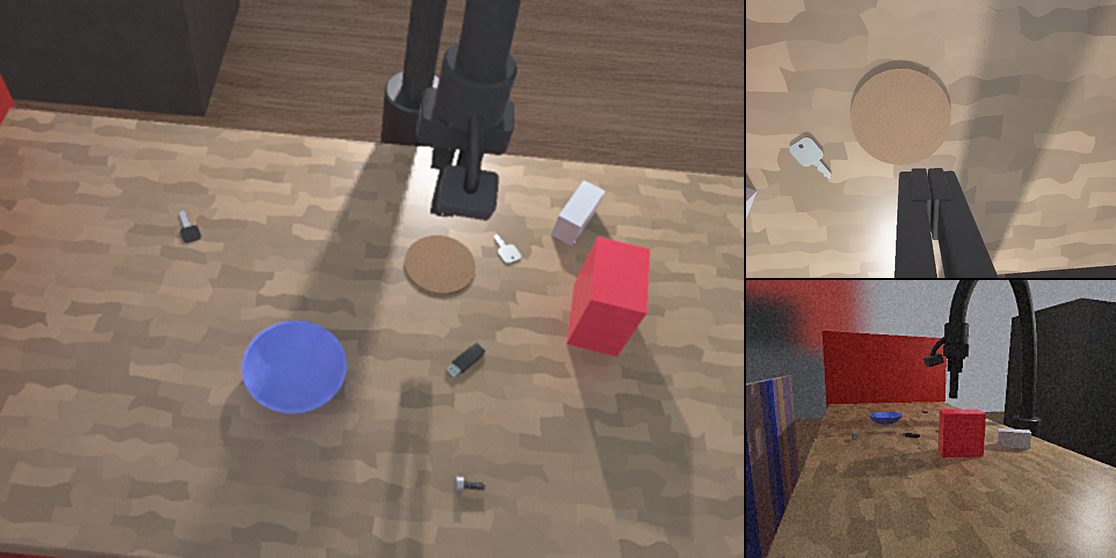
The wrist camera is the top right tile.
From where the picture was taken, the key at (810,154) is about 19 centimeters away.
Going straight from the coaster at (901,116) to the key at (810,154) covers 9 centimeters.
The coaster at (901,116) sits 18 centimeters from the camera.
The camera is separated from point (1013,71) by 19 centimeters.
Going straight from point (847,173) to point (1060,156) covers 20 centimeters.
